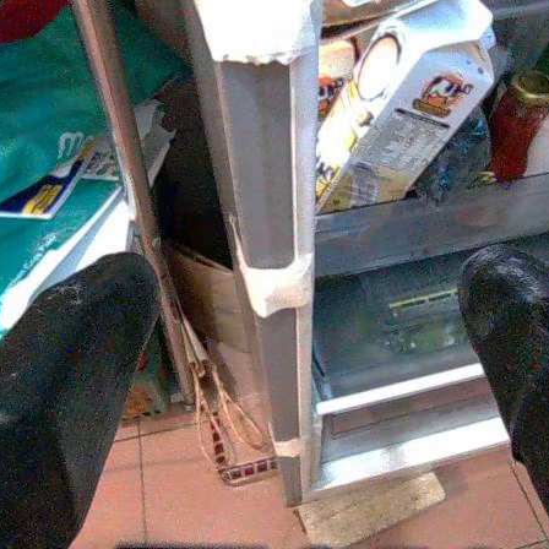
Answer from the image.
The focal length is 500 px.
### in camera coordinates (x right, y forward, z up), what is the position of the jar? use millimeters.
190, 390, 106

